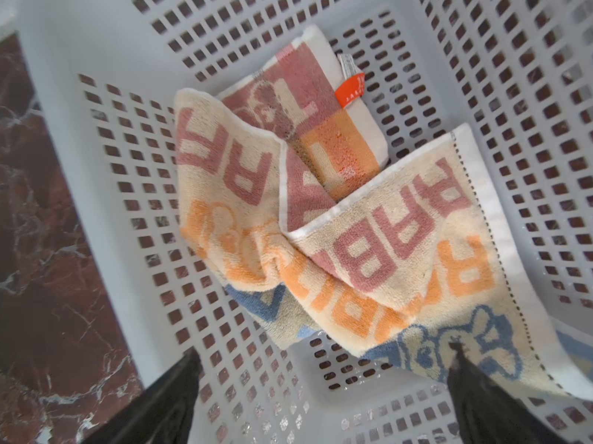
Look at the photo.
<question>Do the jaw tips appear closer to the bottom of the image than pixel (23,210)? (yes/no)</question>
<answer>Yes.</answer>
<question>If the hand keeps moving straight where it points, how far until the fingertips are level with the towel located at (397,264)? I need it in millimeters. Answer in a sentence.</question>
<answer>The fingertips would draw even with the towel located at (397,264) after a forward move of 81mm.</answer>
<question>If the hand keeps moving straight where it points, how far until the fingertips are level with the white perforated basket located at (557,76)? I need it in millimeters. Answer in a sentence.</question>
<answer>The fingertips would draw even with the white perforated basket located at (557,76) after a forward move of 87mm.</answer>
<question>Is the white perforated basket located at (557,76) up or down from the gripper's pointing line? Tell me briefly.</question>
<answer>Move the gripper up.</answer>
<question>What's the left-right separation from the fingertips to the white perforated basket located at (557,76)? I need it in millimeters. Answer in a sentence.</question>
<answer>The left-right offset of the white perforated basket located at (557,76) with respect to the end effector is 127mm right.</answer>
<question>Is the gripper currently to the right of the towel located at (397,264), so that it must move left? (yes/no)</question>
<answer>no</answer>
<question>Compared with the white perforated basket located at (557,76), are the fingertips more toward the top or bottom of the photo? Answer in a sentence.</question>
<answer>The fingertips are closer to the bottom edge than the white perforated basket located at (557,76).</answer>
